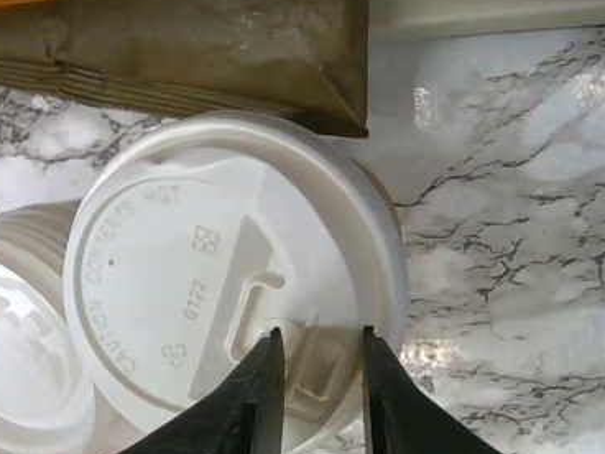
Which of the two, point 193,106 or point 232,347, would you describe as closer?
point 232,347

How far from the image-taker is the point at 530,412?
0.770ft

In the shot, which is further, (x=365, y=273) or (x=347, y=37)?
(x=347, y=37)

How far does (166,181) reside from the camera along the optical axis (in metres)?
0.16

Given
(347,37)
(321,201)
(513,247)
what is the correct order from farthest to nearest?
(513,247)
(347,37)
(321,201)

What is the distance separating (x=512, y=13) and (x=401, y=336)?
0.10 meters

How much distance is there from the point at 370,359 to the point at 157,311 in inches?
2.48

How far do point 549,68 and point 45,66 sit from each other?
0.549ft

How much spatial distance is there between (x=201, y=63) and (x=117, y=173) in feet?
0.16

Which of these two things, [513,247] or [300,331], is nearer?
[300,331]

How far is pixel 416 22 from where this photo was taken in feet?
0.65

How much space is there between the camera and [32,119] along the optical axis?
0.915 ft

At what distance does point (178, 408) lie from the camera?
0.17m

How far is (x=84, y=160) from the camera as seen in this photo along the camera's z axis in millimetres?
275

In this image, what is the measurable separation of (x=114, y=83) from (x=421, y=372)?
5.93 inches

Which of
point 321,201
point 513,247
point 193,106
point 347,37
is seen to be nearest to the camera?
point 321,201

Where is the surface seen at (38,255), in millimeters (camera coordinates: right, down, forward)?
(-87, 10, 220)

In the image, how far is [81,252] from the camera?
16.9 cm

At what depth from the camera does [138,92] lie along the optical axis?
21.1 cm

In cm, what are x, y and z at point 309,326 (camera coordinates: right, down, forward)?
(0.2, 2.3, 15.2)

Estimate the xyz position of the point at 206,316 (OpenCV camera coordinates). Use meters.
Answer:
(-0.024, 0.022, 0.160)

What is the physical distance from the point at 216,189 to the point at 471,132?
11.0 centimetres

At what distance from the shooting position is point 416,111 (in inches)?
9.05
